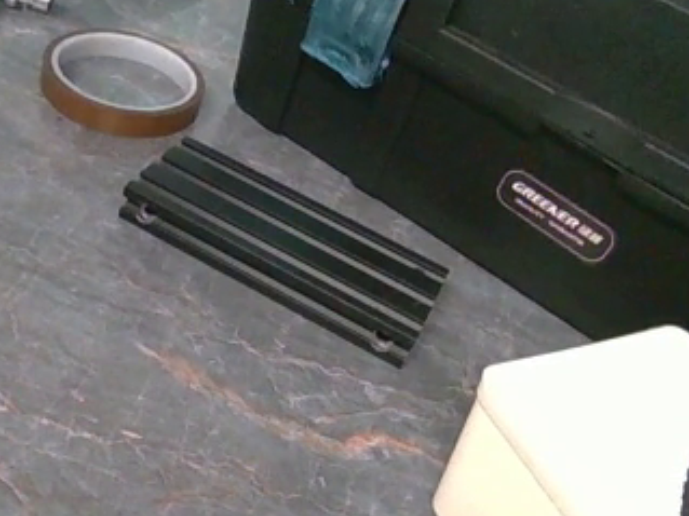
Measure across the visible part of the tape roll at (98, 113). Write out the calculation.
True span ≈ 9.2 cm
Edges: (42, 84), (204, 84)
Apparent span = 204 - 42 = 162 px
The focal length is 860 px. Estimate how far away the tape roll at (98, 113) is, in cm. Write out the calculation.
Distance from the camera = focal length * true span / apparent span = 860 * 9.2 / 162 = 48.8 cm
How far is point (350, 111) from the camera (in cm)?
46.0
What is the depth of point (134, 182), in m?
0.41
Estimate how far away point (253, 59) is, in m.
0.49
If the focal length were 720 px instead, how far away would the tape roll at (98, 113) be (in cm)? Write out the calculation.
Distance from the camera = focal length * true span / apparent span = 720 * 9.2 / 162 = 40.9 cm
